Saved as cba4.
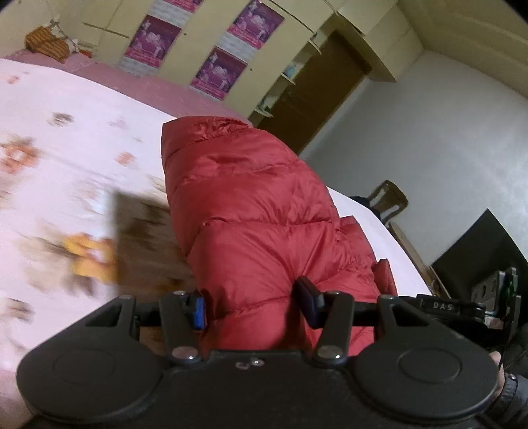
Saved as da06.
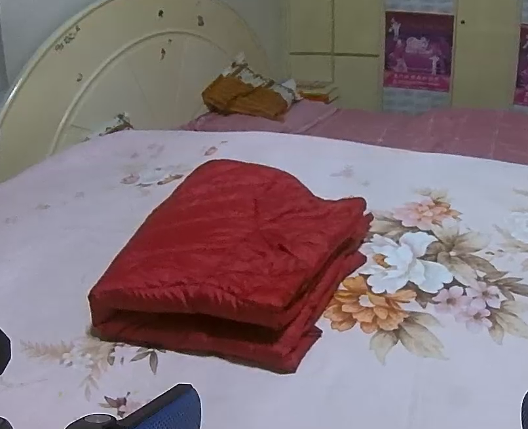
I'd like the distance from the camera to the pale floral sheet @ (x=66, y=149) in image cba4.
About 0.23 m.
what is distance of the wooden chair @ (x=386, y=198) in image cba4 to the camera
Close to 2.29 m.
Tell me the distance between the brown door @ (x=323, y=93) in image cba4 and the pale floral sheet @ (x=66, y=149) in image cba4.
It comes to 3.22 m.
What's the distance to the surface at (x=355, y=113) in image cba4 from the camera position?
Close to 2.86 m.
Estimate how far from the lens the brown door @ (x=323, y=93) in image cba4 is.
The depth is 2.82 m.
